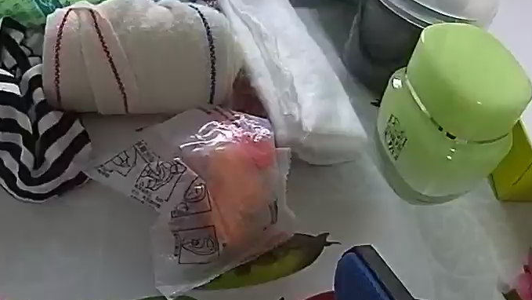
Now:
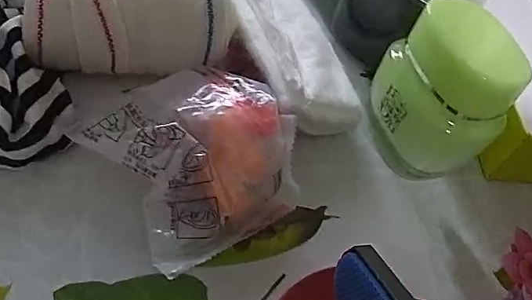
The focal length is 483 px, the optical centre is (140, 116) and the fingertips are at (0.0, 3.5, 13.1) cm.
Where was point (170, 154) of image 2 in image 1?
[173, 187]
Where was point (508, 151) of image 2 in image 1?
[519, 171]
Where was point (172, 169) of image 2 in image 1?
[175, 200]
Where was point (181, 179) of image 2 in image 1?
[182, 209]
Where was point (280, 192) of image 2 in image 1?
[278, 220]
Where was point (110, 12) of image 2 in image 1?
[119, 58]
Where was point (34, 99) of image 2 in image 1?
[54, 139]
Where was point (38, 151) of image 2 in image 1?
[57, 185]
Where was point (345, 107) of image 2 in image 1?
[348, 137]
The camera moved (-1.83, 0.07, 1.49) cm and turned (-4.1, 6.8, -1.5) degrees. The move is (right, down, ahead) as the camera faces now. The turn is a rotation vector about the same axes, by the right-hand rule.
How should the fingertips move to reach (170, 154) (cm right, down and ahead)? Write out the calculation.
Match in image 1: (173, 187)
Lens distortion: small
Corrected for the turn = (173, 187) rotated by (4.1, -6.8, 1.5) degrees = (114, 152)
Shift in x = 114 - 170 = -56 px
Pixels from centre = 114 - 140 = -26 px
Depth = (focal length * move right - pixels from centre * move ahead) / shift = (483 * (-1.83) - (-26) * 1.49) / (-56) = (-883.89 - (-38.74)) / (-56) = -845.15 / (-56) = 15.1 cm
Right of the camera = (x - centre x) * depth / focal length = (170 - 140) * 15.1 / 483 = 0.9 cm
Down from the camera = (y - centre y) * depth / focal length = (154 - 116) * 15.1 / 483 = 1.2 cm
From the fingertips = (right, down, depth) - fingertips = (0.9, 1.2, 15.1) - (0.0, 3.5, 13.1) = (0.9, -2.3, 2.0) cm
Between the fingers? no
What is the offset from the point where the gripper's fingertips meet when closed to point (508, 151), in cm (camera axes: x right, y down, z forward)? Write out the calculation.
Match in image 1: (519, 171)
Lens distortion: noticeable, but triangulation still works here
Corrected for the turn = (519, 171) rotated by (4.1, -6.8, 1.5) degrees = (431, 142)
Shift in x = 431 - 508 = -77 px
Pixels from centre = 431 - 140 = 291 px
Depth = (focal length * move right - pixels from centre * move ahead) / shift = (483 * (-1.83) - 291 * 1.49) / (-77) = (-883.89 - 433.59) / (-77) = -1317.48 / (-77) = 17.1 cm
Right of the camera: about 16.6 cm
Down from the camera: about 1.5 cm
From the fingertips = (right, down, depth) - fingertips = (16.6, 1.5, 17.1) - (0.0, 3.5, 13.1) = (16.6, -2.0, 4.0) cm
Between the fingers? no
